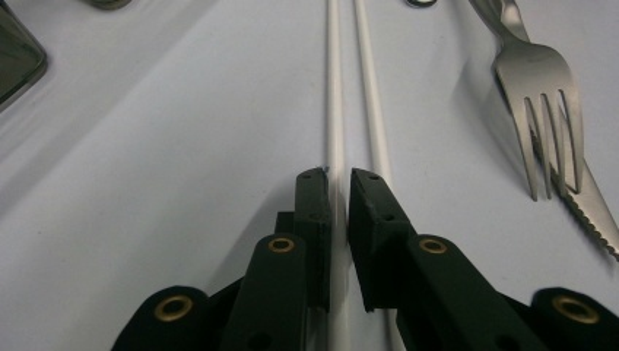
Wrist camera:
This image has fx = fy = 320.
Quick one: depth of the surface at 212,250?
roughly 106 millimeters
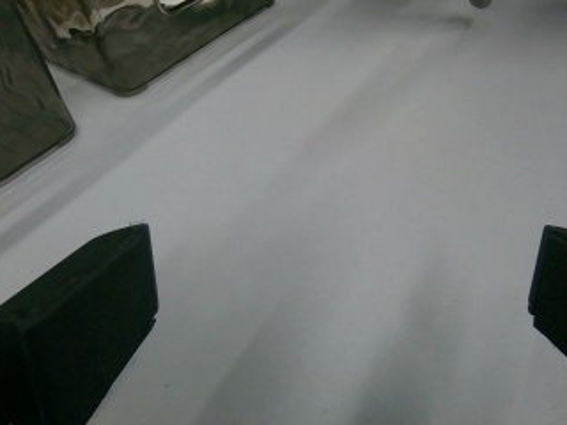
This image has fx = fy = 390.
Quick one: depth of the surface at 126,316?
roughly 80 millimeters
